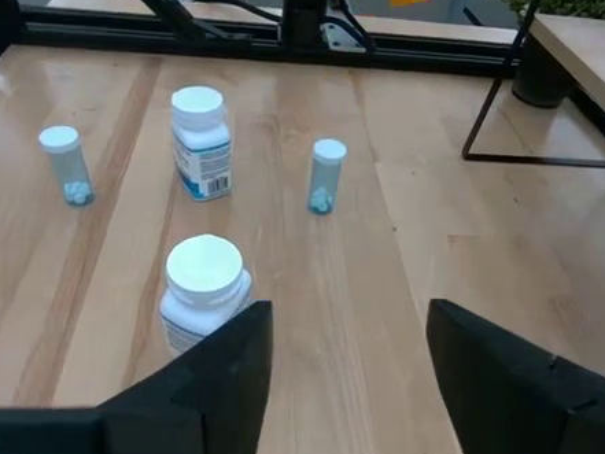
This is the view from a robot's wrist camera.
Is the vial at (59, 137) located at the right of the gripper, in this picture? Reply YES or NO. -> NO
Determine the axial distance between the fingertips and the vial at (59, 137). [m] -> 0.24 metres
